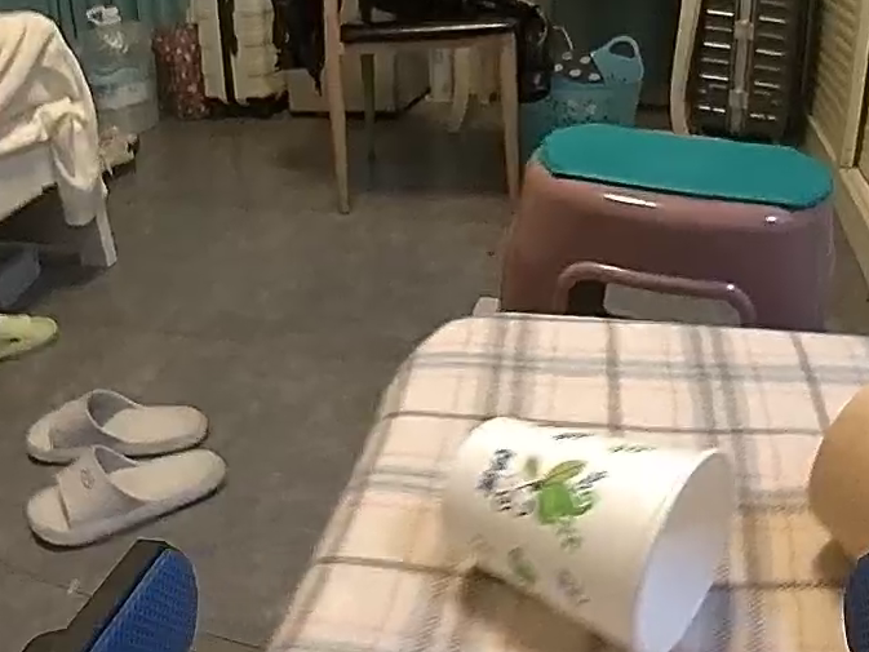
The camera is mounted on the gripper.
Prompt: To reach the white cup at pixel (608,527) from the image centre, should the gripper move towards or away from the image's left edge?
Response: away from

Prompt: If I add a logo on one half, which half makes it overlap the white cup, right or left?
Response: right

